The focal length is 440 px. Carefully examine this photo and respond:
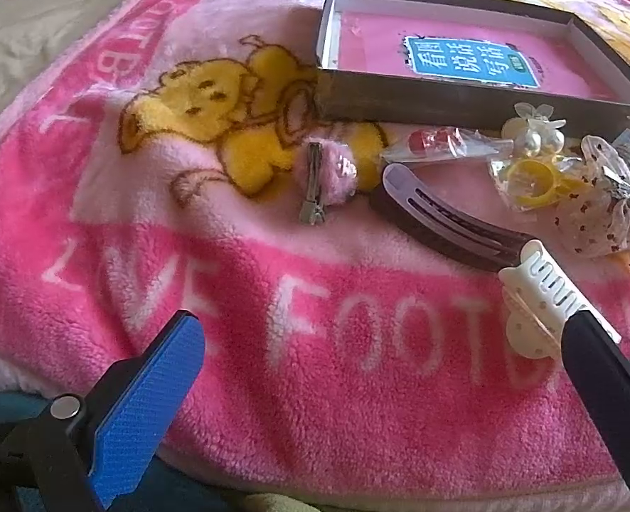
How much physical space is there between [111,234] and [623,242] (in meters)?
0.31

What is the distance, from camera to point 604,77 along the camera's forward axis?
1.179ft

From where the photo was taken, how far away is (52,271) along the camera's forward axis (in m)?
0.23

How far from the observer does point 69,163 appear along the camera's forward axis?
288 millimetres

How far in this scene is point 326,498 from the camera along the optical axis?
0.20m

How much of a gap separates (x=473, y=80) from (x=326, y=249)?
0.22 meters

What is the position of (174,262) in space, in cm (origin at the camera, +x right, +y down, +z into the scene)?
(-7.9, 0.5, 23.7)

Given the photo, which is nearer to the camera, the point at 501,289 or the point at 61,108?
the point at 501,289

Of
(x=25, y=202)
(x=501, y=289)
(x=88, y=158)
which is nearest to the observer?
(x=501, y=289)

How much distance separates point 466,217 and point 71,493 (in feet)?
0.79

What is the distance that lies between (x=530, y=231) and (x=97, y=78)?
395mm

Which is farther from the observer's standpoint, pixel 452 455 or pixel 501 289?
pixel 501 289

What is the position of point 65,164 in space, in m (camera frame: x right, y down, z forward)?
(-0.190, -0.061, 0.288)

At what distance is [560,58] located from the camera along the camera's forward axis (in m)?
0.39

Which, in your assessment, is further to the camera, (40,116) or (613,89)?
(613,89)

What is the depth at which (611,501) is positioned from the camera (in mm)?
192

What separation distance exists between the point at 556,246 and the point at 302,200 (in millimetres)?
160

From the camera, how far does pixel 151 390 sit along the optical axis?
0.292ft

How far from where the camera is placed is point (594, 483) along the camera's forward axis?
7.52 inches

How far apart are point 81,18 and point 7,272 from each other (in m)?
0.45

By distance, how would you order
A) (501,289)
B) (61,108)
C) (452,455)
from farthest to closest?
(61,108) → (501,289) → (452,455)

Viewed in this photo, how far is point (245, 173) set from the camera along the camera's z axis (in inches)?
10.66

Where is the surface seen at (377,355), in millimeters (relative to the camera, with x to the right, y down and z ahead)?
(30, 49, 212)
